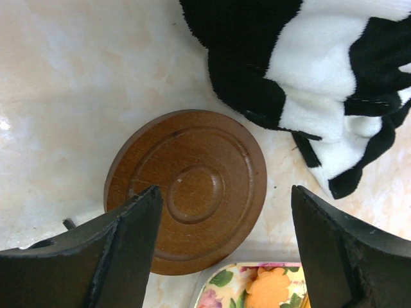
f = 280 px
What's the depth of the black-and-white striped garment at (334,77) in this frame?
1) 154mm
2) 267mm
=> 1
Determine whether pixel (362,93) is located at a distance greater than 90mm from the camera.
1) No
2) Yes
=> 2
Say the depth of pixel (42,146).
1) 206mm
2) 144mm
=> 2
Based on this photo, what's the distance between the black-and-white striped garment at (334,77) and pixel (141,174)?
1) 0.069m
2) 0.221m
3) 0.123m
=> 3
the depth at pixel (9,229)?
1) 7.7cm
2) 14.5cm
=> 2
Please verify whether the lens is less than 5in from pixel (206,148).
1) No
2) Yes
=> 1
